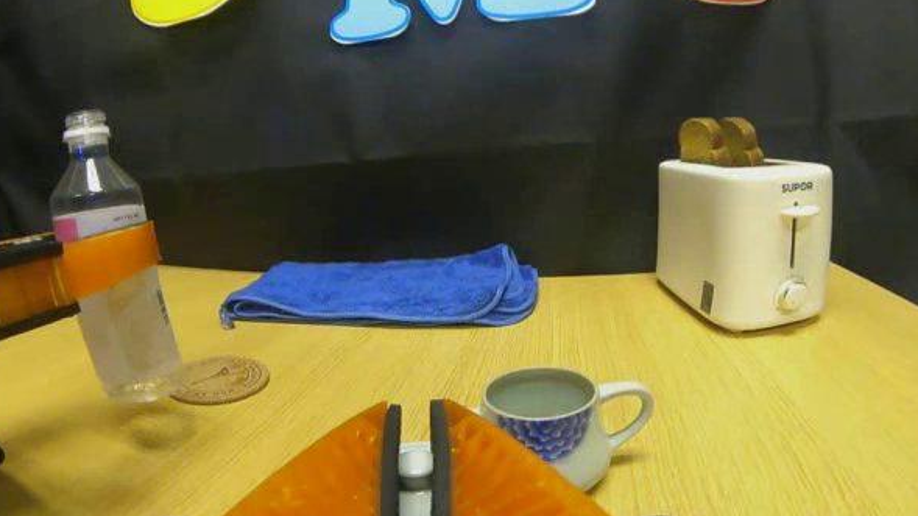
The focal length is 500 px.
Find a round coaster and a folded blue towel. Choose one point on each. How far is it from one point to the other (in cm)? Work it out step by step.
Round coaster: pixel (217, 379), depth ≈ 36.2 cm
Folded blue towel: pixel (384, 289), depth ≈ 56.4 cm
Difference across the image ≈ 13.8 cm
Depth difference = 56.4 - 36.2 = 20.2 cm
Total distance = sqrt(difference across the image^2 + depth difference^2) = sqrt(13.8^2 + 20.2^2) = 24.5 cm
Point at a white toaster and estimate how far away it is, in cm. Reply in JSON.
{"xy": [745, 239], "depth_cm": 34.9}
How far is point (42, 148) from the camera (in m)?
0.692
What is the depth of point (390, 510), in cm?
8.2
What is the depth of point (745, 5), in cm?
52.4
